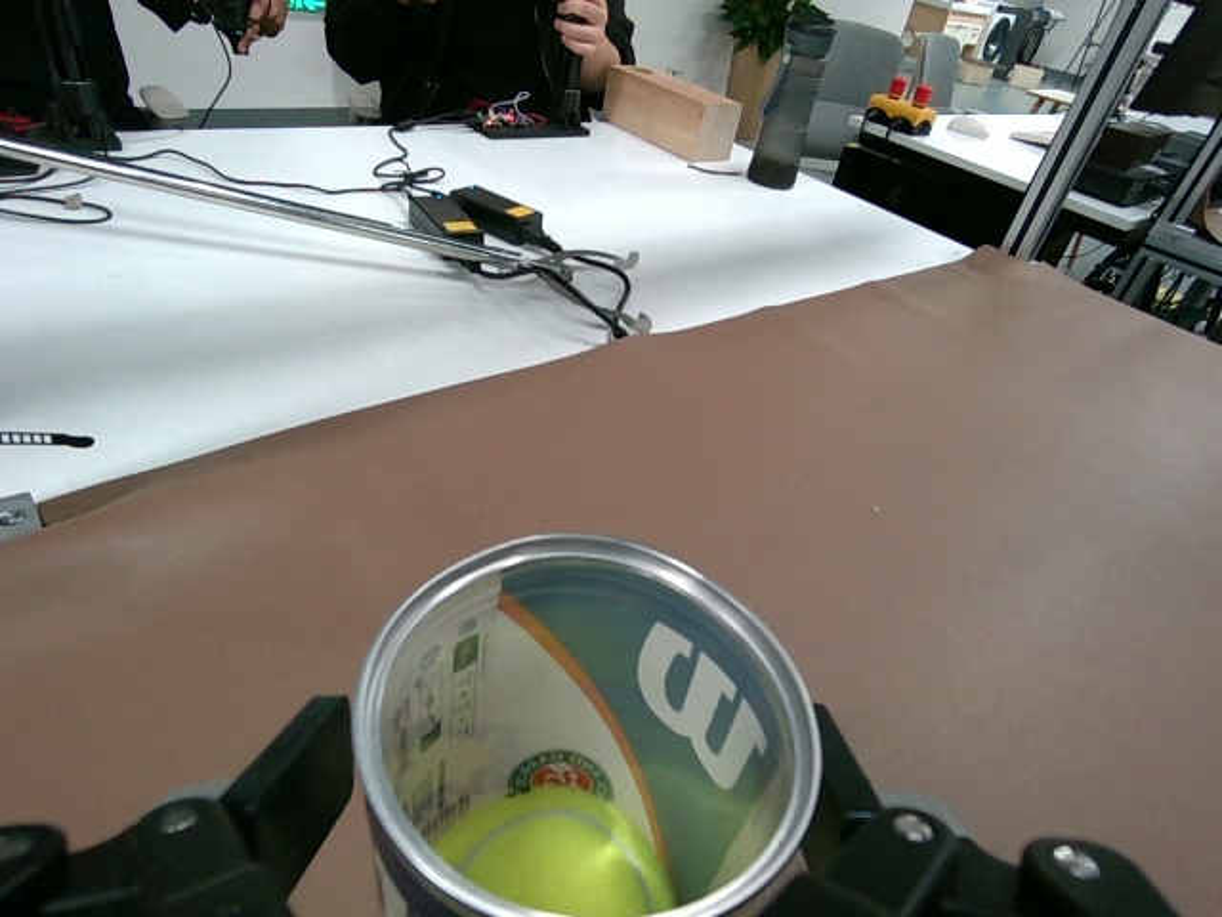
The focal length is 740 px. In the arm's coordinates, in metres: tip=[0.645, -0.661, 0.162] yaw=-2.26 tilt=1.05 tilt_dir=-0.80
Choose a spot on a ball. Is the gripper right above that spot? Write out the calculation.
Ball: at (543, 856)
Where the gripper would land: (561, 785)
Gap right in the picture ≈ -0.002 m
Gap up in the picture ≈ -0.013 m
Picture right, in the arm's axes = (cos(yaw), sin(yaw)) = (cos(-2.26), sin(-2.26)) = (-0.636, -0.772)
Picture up, in the arm's axes = (-sin(yaw), cos(yaw)) = (0.772, -0.636)
Move = gap right × picture right + gap up × picture up = -0.002 × (-0.636, -0.772) + (-0.013) × (0.772, -0.636) = (-0.009, 0.010) m
Goal = tip + move = (0.645, -0.661) + (-0.009, 0.010) = (0.636, -0.651) m
Length of the move = √((-0.009)² + 0.010²) = 0.013 m
Lined up (within 0.02 m)? 0.013 < 0.02, so yes
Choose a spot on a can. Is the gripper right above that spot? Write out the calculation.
Can: at (726, 688)
Where the gripper would land: (561, 785)
Gap right in the picture ≈ 0.029 m
Gap up in the picture ≈ 0.001 m
Picture right, in the arm's axes = (cos(yaw), sin(yaw)) = (cos(-2.26), sin(-2.26)) = (-0.636, -0.772)
Picture up, in the arm's axes = (-sin(yaw), cos(yaw)) = (0.772, -0.636)
Move = gap right × picture right + gap up × picture up = 0.029 × (-0.636, -0.772) + 0.001 × (0.772, -0.636) = (-0.018, -0.023) m
Goal = tip + move = (0.645, -0.661) + (-0.018, -0.023) = (0.627, -0.684) m
Length of the move = √((-0.018)² + (-0.023)²) = 0.029 m
Lined up (within 0.02 m)? 0.029 ≥ 0.02, so no
